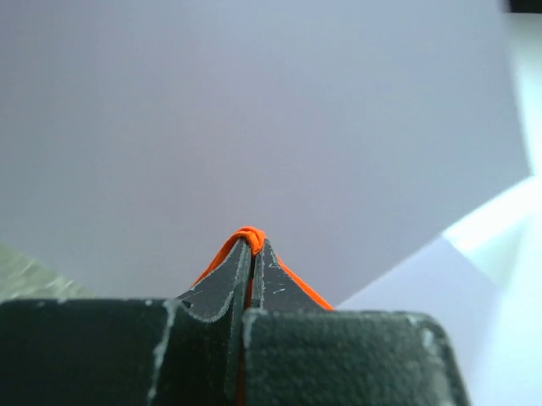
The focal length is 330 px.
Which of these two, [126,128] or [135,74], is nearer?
[135,74]

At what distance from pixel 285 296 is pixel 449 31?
826mm

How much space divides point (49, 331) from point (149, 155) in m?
0.749

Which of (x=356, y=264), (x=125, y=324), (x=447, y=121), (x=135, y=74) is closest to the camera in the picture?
(x=125, y=324)

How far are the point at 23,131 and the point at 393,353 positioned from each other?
31.88 inches

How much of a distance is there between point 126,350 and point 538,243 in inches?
57.98

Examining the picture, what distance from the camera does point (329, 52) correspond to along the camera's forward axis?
688mm

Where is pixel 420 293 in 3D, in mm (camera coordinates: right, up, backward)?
(500, -292, -1093)

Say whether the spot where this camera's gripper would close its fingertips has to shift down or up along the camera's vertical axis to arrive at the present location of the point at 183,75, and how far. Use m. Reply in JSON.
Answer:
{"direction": "up", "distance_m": 0.277}

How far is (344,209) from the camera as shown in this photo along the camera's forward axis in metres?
0.913

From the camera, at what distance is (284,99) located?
0.726 m

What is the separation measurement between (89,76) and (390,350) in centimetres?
73.8

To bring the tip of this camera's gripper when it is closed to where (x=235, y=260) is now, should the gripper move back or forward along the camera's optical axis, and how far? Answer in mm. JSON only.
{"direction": "back", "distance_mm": 38}

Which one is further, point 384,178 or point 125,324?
point 384,178

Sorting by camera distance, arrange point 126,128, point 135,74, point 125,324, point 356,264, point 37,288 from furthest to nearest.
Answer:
1. point 356,264
2. point 37,288
3. point 126,128
4. point 135,74
5. point 125,324

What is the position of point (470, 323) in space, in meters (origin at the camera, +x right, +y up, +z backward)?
(0.638, -0.377, -1.042)

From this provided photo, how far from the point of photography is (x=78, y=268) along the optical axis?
84.0 cm

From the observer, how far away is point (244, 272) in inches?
4.00

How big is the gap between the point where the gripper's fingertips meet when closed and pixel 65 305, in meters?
0.116

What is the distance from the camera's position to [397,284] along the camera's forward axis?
43.76 inches

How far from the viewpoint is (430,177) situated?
35.23 inches

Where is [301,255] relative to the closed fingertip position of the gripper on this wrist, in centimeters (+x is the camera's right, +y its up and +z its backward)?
(10.1, -13.3, -83.4)

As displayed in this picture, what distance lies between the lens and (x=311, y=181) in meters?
0.849

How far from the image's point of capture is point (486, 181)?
3.118 ft

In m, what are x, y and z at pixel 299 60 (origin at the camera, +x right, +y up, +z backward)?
(0.062, 0.301, -0.687)

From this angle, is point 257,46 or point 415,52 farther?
point 415,52

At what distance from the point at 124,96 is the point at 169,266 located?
0.458 m
